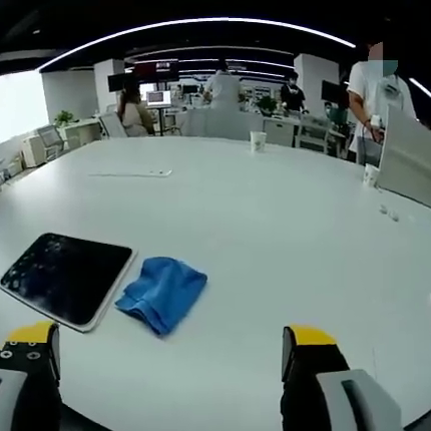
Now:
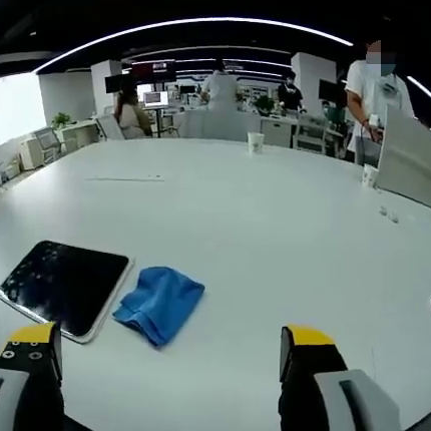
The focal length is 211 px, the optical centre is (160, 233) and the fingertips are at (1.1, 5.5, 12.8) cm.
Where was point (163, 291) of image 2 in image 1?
[166, 281]
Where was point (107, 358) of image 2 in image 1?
[109, 347]
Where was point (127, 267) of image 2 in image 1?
[131, 257]
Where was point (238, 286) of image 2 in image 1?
[240, 278]
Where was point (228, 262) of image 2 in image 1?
[230, 254]
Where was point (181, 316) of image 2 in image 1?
[185, 305]
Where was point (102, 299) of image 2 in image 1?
[105, 289]
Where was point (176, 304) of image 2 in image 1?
[179, 293]
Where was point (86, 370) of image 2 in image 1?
[87, 359]
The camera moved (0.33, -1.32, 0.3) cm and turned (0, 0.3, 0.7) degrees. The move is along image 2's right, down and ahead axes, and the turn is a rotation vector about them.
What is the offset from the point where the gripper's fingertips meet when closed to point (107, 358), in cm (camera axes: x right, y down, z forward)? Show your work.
In image 1: (109, 347)
Lens distortion: too large to triangulate
Depth ≈ 21.3 cm
Right of the camera ≈ -6.2 cm
Down from the camera ≈ 14.8 cm
From the fingertips = (right, down, depth) − fingertips = (-6.2, 14.8, 21.3) − (1.1, 5.5, 12.8) = (-7.3, 9.3, 8.5) cm
Between the fingers? no
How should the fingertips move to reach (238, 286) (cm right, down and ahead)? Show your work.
In image 1: (240, 278)
Lens distortion: small
Without the rotation = (240, 278) rotated by (0, -0.3, -0.7) degrees = (239, 277)
Shift in y = 277 − 286 = -9 px, too small to triangulate
Depth ≈ 28.1 cm
Right of the camera ≈ 11.1 cm
Down from the camera ≈ 7.6 cm
From the fingertips = (right, down, depth) − fingertips = (11.1, 7.6, 28.1) − (1.1, 5.5, 12.8) = (10.0, 2.1, 15.3) cm
Between the fingers? no
